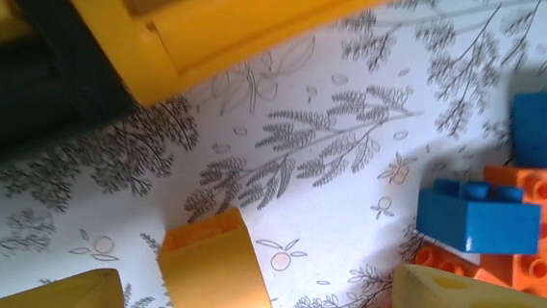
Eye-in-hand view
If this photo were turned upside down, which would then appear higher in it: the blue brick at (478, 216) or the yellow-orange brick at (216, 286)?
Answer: The yellow-orange brick.
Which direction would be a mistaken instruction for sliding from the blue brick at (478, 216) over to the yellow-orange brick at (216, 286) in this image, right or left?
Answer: Right.
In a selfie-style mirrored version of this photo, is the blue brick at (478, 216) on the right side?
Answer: No.
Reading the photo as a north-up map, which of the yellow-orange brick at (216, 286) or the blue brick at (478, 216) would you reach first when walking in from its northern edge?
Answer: The blue brick.
